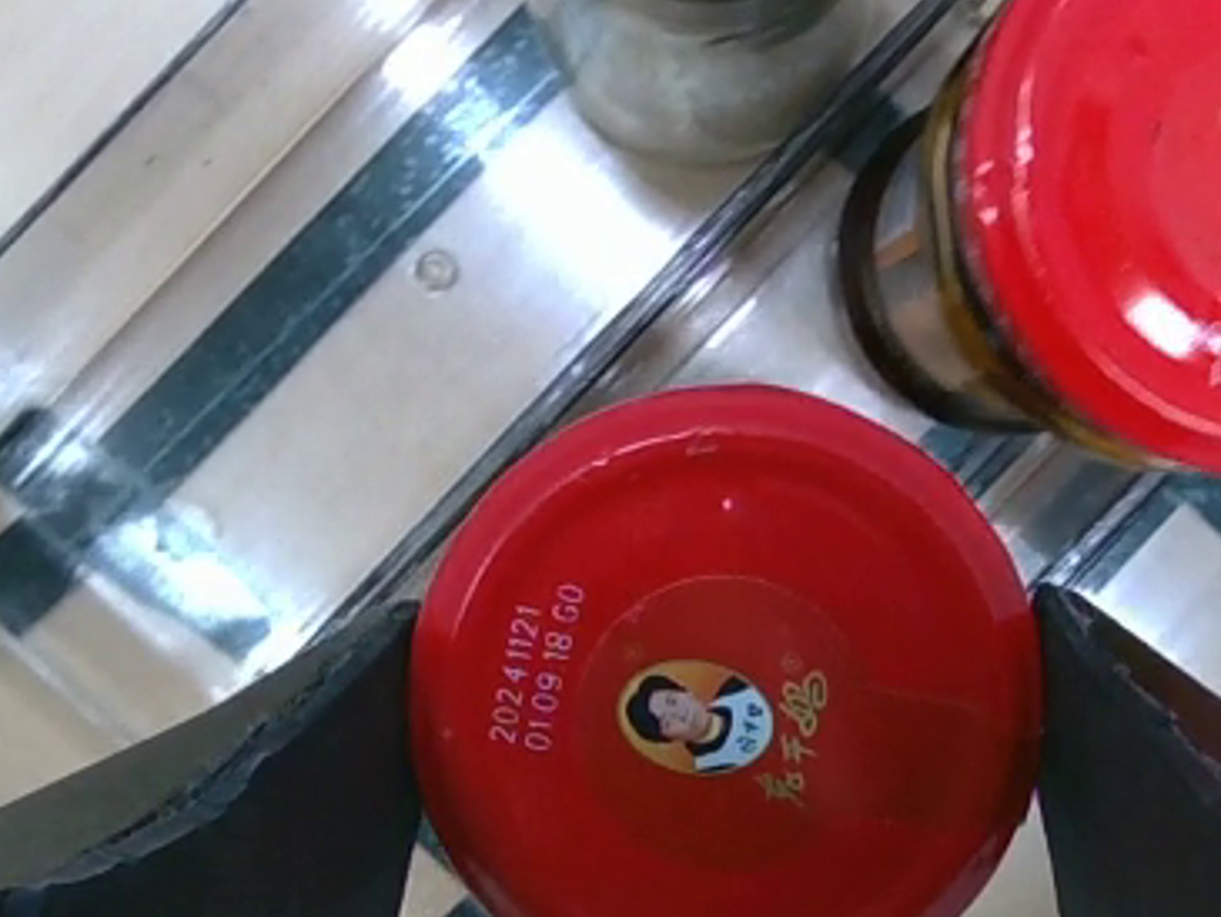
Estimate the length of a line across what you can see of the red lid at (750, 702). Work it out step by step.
True span ≈ 6.3 cm
Edge pixels: (416, 702), (1038, 702)
Span in the image = 1038 − 416 = 622 px
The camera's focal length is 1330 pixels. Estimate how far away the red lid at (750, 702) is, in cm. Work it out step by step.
Distance from the camera = focal length × true span ÷ span in the image = 1330 × 6.3 ÷ 622 = 13.5 cm
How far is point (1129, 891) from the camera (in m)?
0.103
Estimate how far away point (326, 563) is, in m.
0.265
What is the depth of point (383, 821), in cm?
12.3
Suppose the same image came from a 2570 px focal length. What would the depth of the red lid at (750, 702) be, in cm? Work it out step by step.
Distance from the camera = focal length × true span ÷ span in the image = 2570 × 6.3 ÷ 622 = 26.0 cm
